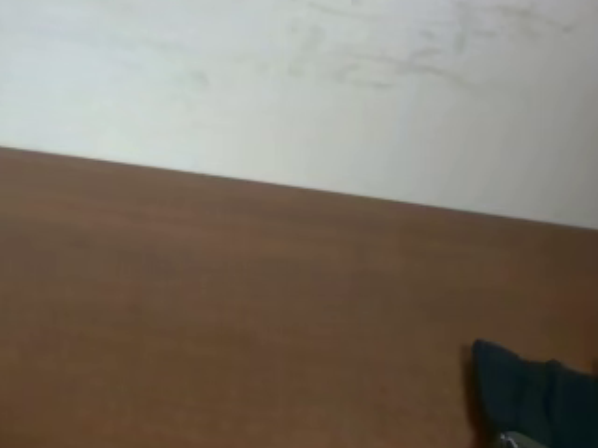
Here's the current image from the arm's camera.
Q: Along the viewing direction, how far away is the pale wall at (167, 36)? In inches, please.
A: 22.5in
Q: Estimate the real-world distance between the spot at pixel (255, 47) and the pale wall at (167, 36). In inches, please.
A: 3.3in
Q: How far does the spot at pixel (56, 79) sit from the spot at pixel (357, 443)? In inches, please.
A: 18.0in
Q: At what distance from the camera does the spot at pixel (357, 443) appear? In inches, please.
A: 13.1in
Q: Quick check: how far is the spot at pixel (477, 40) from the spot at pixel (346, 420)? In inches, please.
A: 15.1in
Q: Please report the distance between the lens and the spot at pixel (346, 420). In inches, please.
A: 13.6in
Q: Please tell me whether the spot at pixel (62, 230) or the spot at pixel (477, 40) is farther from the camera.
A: the spot at pixel (477, 40)
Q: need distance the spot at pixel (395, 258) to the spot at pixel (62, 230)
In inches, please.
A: 10.9in
